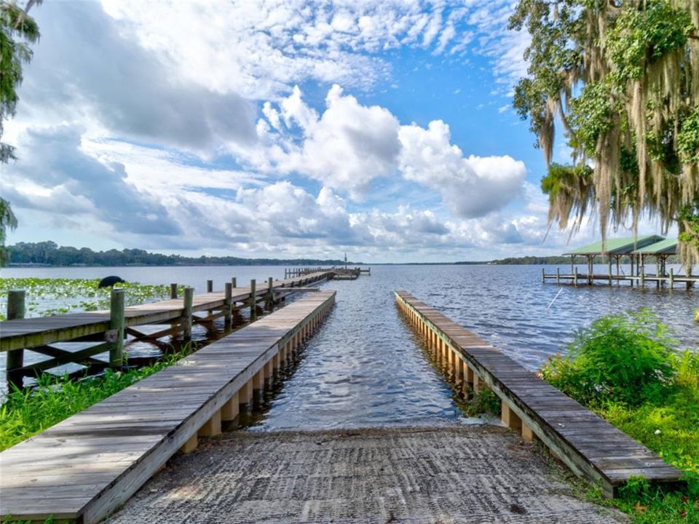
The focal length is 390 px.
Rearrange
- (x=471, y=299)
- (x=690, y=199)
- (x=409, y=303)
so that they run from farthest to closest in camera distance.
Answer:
1. (x=471, y=299)
2. (x=409, y=303)
3. (x=690, y=199)

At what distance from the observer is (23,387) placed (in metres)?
8.11

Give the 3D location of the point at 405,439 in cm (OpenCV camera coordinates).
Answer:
(64, 200, 445)

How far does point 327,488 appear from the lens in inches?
127

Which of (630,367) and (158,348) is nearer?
(630,367)

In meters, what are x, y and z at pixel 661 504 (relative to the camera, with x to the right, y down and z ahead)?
(2.18, 1.70, 2.76)

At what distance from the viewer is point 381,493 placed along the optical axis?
3148mm

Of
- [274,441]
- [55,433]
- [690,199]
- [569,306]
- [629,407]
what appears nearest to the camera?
[55,433]

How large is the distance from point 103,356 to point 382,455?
1335cm

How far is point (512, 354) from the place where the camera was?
11.3 meters

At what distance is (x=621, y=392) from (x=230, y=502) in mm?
5734

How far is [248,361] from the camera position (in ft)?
22.1

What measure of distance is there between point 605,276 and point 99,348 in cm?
4746

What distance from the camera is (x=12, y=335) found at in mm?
6934

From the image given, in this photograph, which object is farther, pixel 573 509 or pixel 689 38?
pixel 689 38

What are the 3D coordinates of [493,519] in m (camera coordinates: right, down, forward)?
(0.99, 1.79, 2.73)

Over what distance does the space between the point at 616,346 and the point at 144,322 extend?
10.5 metres

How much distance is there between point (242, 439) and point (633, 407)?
210 inches

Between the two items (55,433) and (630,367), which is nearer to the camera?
(55,433)

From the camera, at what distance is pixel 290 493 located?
3148 mm

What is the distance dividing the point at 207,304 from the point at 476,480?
42.4ft

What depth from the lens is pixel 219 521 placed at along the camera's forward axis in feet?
8.97

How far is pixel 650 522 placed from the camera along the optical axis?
102 inches
